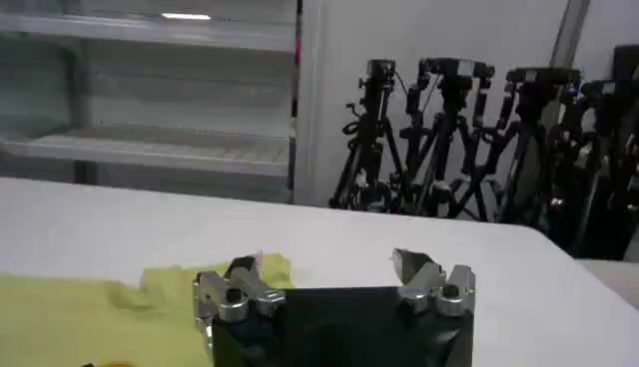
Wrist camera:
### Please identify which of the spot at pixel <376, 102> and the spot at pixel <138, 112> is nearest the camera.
The spot at pixel <376, 102>

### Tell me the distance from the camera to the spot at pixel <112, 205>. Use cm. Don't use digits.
Fifty-one centimetres

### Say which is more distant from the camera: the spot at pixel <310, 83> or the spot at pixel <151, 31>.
The spot at pixel <310, 83>

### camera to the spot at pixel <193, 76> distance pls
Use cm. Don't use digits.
One hundred thirty centimetres

